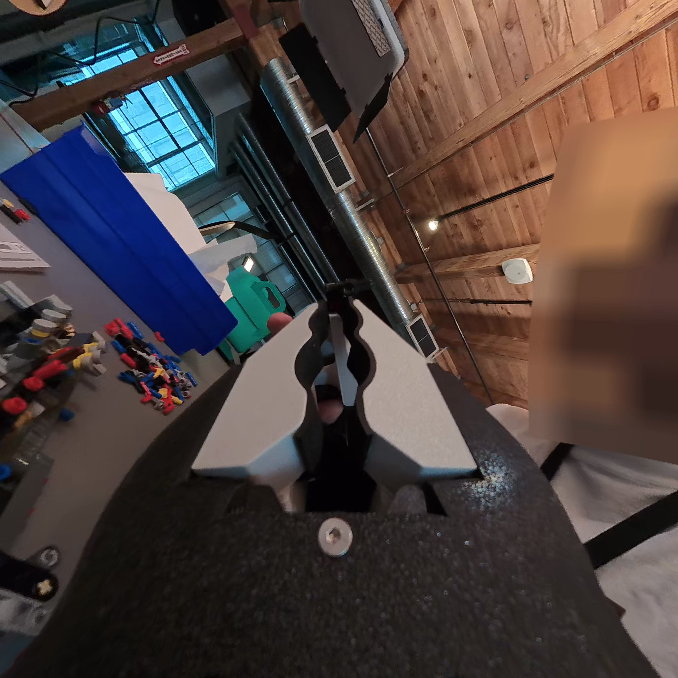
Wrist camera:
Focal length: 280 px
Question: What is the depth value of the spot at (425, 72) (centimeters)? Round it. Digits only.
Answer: 264

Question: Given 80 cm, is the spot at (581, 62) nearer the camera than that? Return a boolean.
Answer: false

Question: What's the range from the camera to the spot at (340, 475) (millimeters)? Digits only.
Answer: 194

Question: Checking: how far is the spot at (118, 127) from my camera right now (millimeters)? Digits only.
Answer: 4831

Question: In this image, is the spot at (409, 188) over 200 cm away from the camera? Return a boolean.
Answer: true

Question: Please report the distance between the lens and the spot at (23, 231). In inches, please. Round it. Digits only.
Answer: 11

